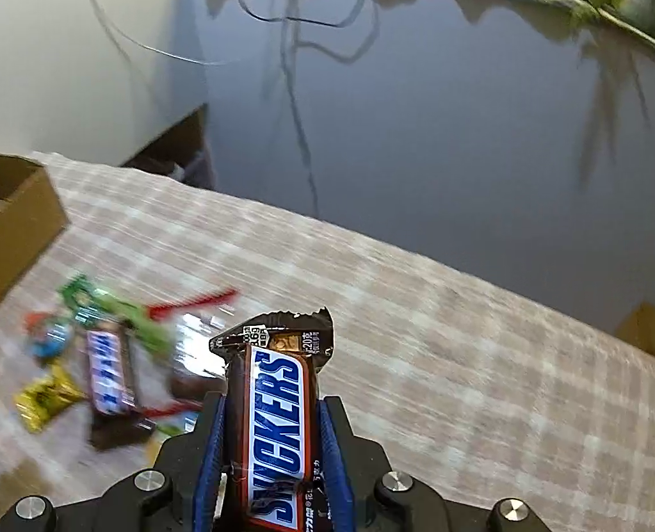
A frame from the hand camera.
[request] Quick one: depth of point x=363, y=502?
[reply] 2.8 in
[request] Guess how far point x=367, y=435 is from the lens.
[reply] 7.7 in
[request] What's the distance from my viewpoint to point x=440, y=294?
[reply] 10.3 in
